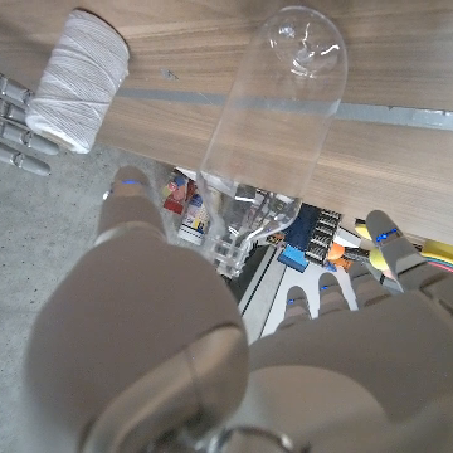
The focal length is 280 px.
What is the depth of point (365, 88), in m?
0.183
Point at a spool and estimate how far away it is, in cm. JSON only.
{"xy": [86, 71], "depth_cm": 22.9}
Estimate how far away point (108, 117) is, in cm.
50.7
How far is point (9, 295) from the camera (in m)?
0.766
